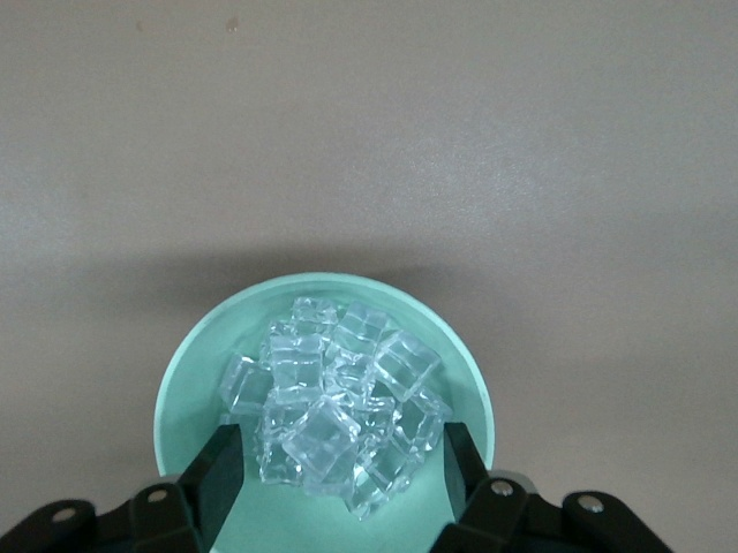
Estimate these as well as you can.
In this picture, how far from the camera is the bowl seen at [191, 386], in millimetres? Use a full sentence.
In this image, the depth of the bowl seen at [191, 386] is roughly 188 mm.
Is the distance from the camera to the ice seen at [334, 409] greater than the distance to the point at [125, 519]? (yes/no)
yes
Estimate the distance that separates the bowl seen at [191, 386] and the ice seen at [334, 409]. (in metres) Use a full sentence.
The segment joining the bowl seen at [191, 386] and the ice seen at [334, 409] has a length of 0.063 m.
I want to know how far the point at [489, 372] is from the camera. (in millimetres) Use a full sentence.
In camera coordinates, the point at [489, 372] has a depth of 225 mm.
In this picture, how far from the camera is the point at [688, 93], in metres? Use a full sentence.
The camera is separated from the point at [688, 93] by 0.208 m.
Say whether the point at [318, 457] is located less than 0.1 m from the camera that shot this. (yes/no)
no
